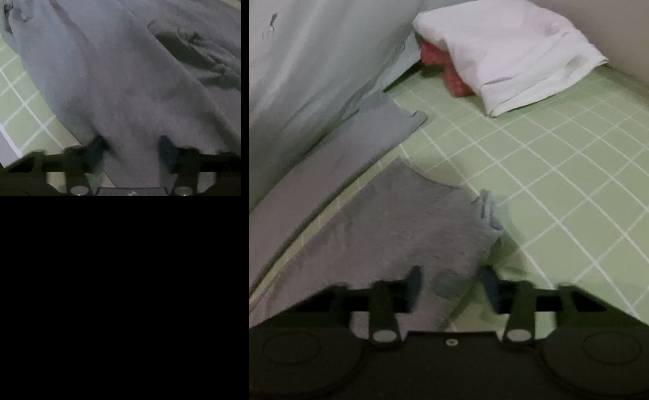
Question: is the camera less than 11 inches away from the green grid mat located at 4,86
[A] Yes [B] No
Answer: A

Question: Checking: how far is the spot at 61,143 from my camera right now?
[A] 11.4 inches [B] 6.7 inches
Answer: B

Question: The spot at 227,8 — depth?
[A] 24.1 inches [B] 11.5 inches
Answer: B

